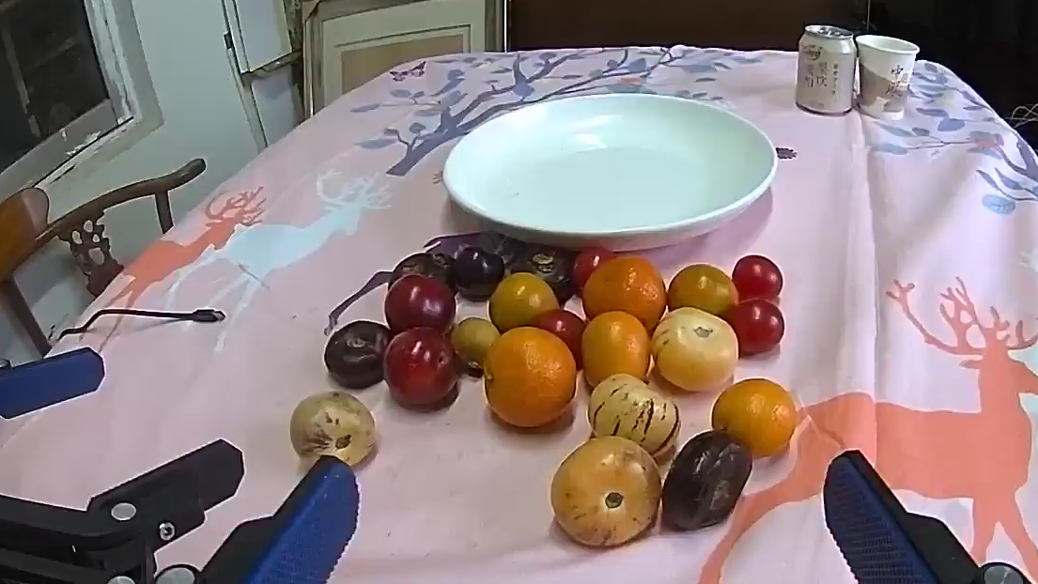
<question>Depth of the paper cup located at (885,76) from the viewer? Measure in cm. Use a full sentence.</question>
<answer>The estimated depth of the paper cup located at (885,76) from the camera is 53.2 cm.</answer>
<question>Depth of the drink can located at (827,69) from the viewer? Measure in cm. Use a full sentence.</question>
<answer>The estimated depth of the drink can located at (827,69) from the camera is 54.4 cm.</answer>
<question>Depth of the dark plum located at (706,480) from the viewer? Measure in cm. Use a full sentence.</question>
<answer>The estimated depth of the dark plum located at (706,480) from the camera is 20.8 cm.</answer>
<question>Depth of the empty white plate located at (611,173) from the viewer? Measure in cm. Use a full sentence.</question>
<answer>The estimated depth of the empty white plate located at (611,173) from the camera is 47.1 cm.</answer>
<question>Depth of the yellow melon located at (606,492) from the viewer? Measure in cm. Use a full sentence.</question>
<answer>The estimated depth of the yellow melon located at (606,492) from the camera is 21.2 cm.</answer>
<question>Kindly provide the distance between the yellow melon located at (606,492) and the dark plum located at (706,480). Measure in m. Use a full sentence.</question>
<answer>Going straight from the yellow melon located at (606,492) to the dark plum located at (706,480) covers 0.038 m.</answer>
